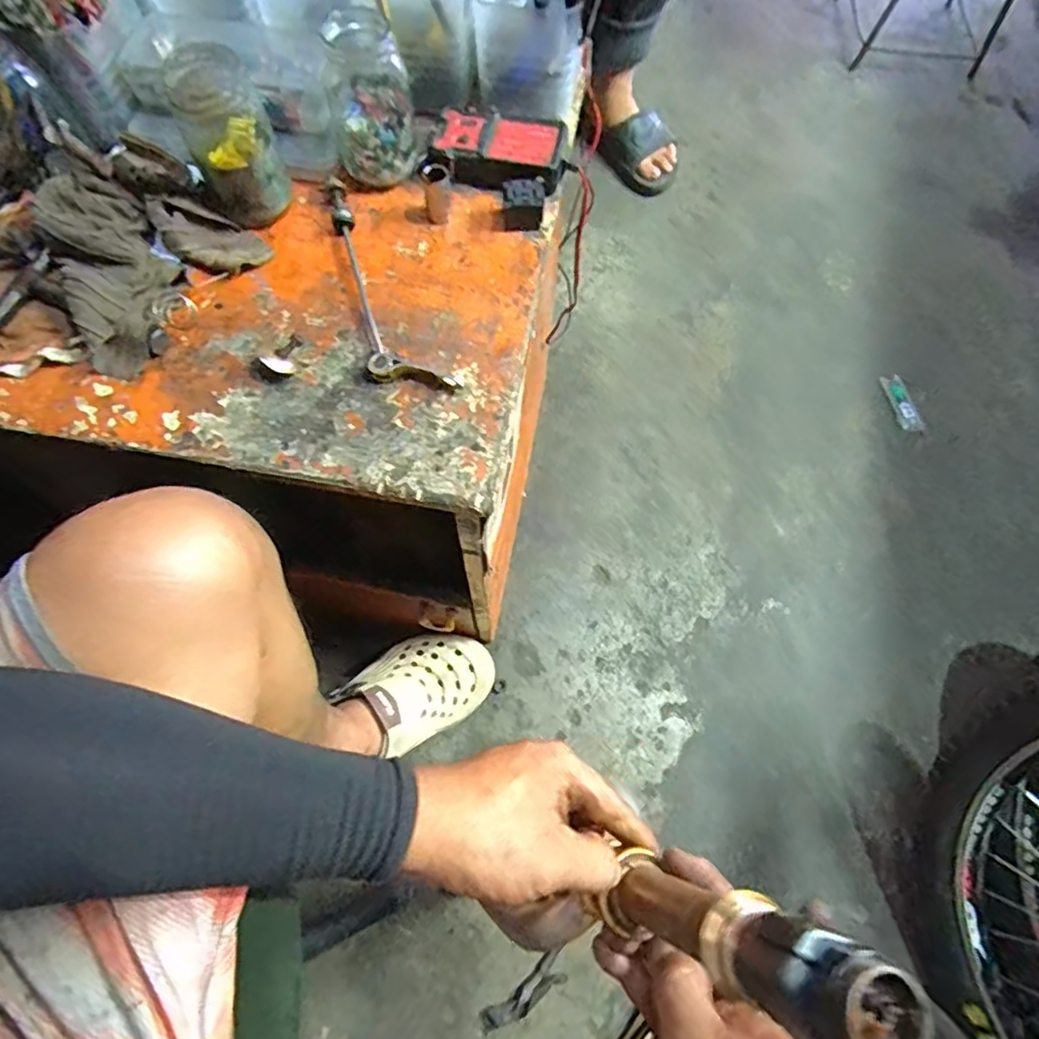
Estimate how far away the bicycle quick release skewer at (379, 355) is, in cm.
47.4
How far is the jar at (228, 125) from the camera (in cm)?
46.8
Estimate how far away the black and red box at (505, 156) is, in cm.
52.1
